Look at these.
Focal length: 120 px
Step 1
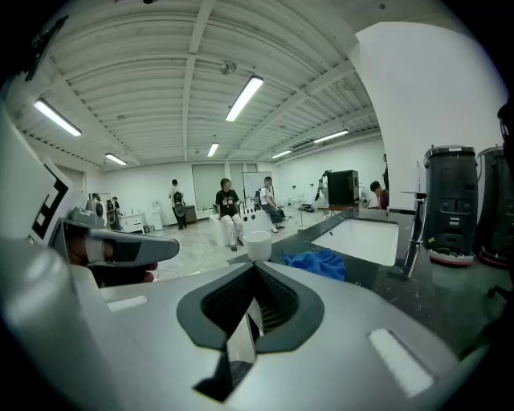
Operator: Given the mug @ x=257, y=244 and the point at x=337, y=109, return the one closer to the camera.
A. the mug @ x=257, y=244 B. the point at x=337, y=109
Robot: A
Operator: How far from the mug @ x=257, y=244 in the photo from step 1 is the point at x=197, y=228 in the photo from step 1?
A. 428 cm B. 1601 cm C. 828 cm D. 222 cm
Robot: A
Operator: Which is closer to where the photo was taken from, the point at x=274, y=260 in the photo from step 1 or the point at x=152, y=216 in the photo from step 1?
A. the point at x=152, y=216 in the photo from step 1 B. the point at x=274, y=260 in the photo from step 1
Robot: B
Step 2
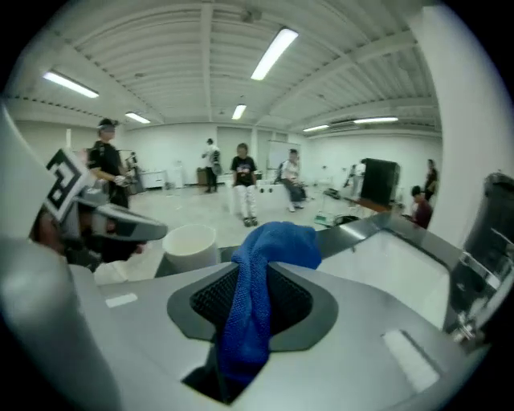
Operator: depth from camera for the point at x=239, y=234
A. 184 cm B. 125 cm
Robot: A
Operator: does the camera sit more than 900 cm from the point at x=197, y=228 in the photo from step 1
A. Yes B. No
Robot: B
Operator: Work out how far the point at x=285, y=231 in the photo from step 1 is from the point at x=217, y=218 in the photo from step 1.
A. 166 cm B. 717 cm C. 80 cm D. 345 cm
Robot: A
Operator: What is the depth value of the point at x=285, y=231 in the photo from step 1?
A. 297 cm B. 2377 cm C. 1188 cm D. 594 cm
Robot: A
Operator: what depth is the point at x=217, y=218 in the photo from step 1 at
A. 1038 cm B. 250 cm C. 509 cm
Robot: B
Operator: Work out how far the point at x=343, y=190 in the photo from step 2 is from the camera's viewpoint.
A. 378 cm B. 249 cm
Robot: A
